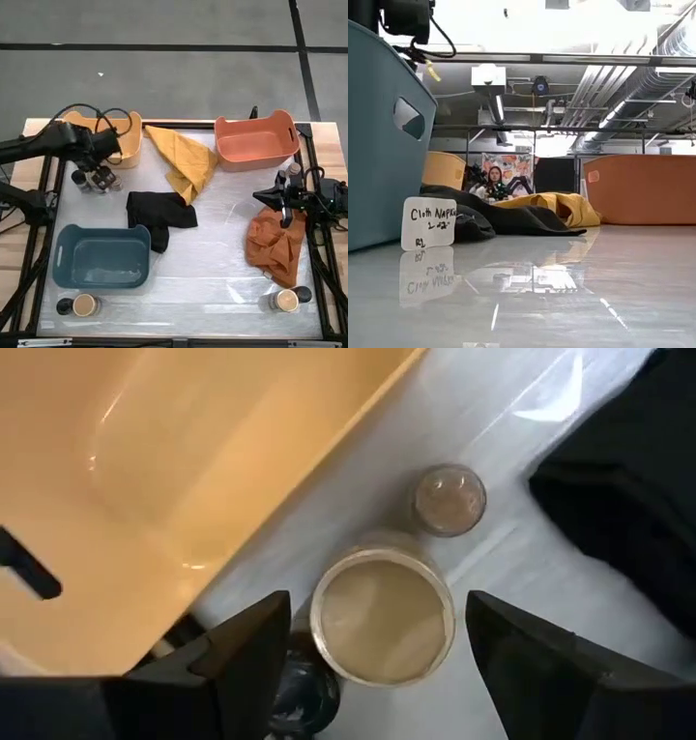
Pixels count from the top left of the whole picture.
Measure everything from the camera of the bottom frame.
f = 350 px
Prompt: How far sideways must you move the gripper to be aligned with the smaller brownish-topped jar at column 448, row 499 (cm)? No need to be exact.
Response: right by 4

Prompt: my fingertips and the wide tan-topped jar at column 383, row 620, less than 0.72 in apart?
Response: nope

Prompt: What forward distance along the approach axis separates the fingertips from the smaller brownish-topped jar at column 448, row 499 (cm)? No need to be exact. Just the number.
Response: 8

